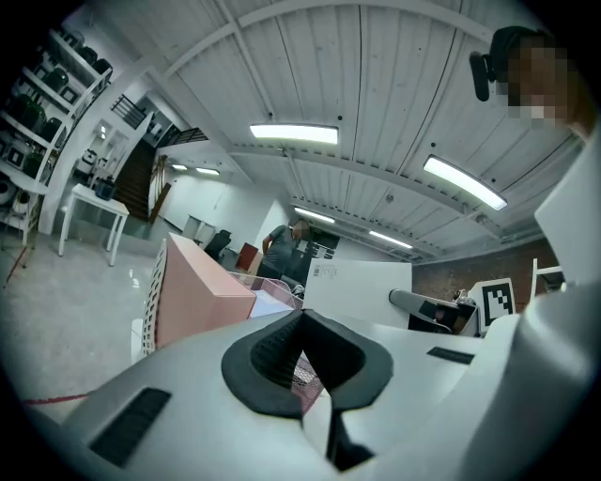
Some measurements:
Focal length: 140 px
What's the depth of pixel column 340, row 179 in this frame? In metres, please. No need to be exact. Answer in a sentence.
=> Pixel column 340, row 179 sits 2.7 m from the camera.
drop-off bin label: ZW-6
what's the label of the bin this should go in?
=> it should go in the bin labelled ZW-6.
How far away from the viewer does pixel column 430, row 235 sit? In metres, please. No need to be exact. Answer in a sentence.
=> Pixel column 430, row 235 sits 2.9 m from the camera.
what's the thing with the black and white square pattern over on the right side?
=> a square printed marker
How far away from the viewer does pixel column 332, row 266 sit? In metres, please. No need to be exact. Answer in a sentence.
=> In this image, the depth of pixel column 332, row 266 is roughly 0.3 m.
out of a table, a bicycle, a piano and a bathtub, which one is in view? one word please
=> table
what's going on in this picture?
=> a fisheye view from a gripper in a big white room with shelves, stairs and ceiling lights, with a couple of people around and some boxes just ahead.
